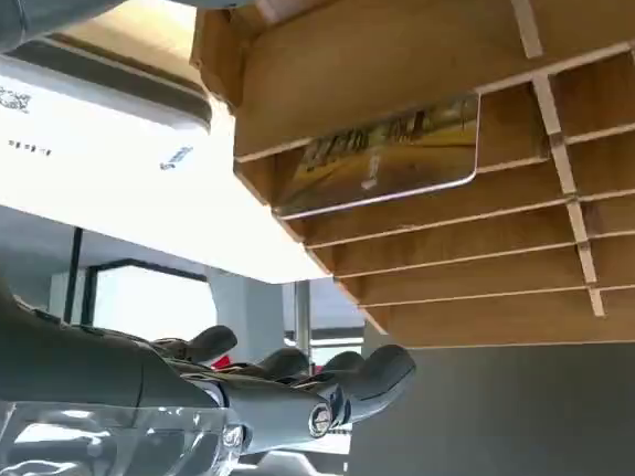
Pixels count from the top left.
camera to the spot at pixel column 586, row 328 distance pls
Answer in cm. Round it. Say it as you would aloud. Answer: Twenty-one centimetres.
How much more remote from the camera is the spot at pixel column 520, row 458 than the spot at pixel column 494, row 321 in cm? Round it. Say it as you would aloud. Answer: Six centimetres.
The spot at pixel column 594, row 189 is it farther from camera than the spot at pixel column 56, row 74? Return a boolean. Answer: False
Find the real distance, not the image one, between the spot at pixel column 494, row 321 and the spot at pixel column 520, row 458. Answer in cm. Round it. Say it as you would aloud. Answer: Twelve centimetres.
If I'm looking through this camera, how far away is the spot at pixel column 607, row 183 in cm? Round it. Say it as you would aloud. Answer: Fifteen centimetres.
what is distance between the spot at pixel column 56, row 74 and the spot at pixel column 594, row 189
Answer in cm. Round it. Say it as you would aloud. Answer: Twenty-two centimetres.
